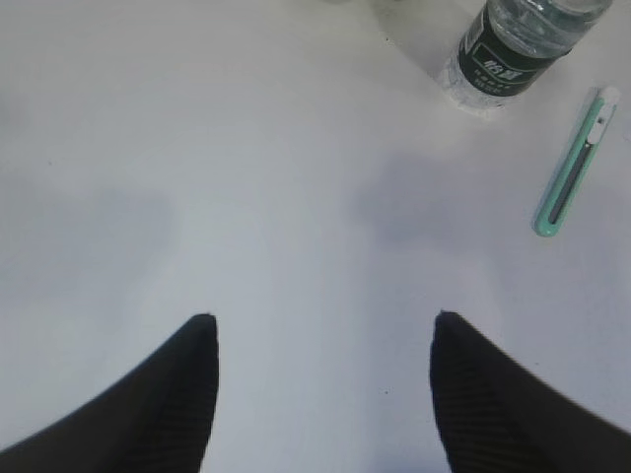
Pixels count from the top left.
[request] Should the arm shift up or down, in the image from its camera, to be aimed at the bottle at (513, 50)?
[A] down
[B] up
[reply] [B]
[request] The bottle at (513, 50) sideways from the fingers: how far?
[A] left 114 mm
[B] right 114 mm
[reply] [B]
[request] Tell me how much farther the gripper must advance to line up with the bottle at (513, 50).
[A] 209 mm
[B] 380 mm
[reply] [A]
